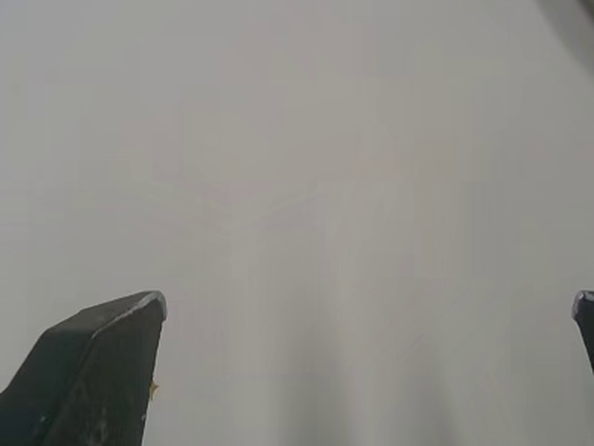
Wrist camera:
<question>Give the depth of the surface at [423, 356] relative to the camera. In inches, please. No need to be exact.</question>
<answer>Roughly 6in.</answer>
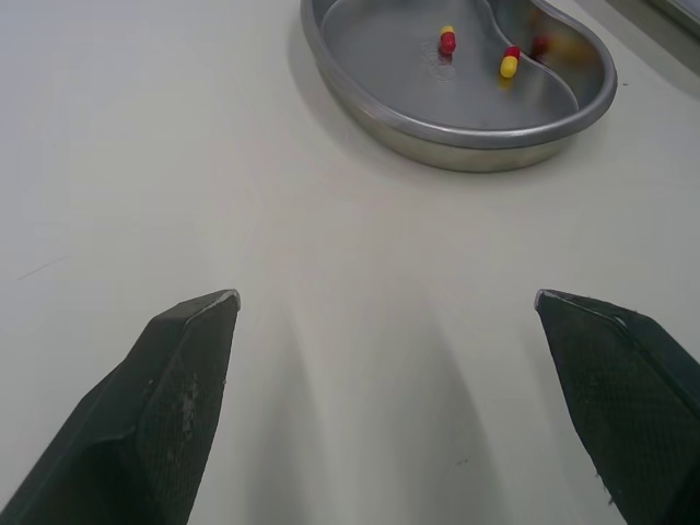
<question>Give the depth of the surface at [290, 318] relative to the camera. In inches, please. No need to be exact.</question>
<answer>Roughly 6in.</answer>
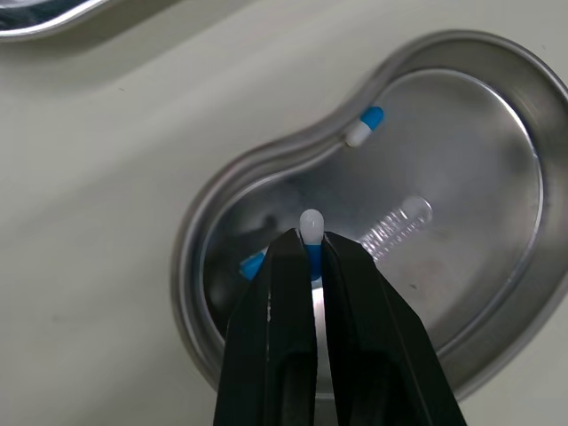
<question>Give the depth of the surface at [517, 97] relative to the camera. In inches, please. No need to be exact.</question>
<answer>Roughly 6in.</answer>
